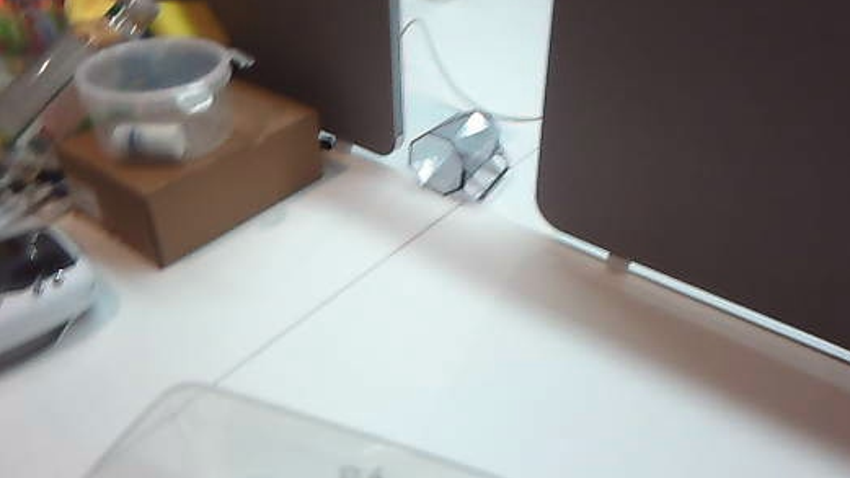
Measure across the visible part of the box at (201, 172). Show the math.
True size ≈ 26.9 cm
Edge pixels: (87, 212), (317, 132)
Apparent size = sqrt((317 - 87)^2 + (212 - 132)^2) = 244 px
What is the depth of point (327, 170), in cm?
93.6
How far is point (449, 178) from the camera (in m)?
0.876
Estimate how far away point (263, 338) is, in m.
0.691
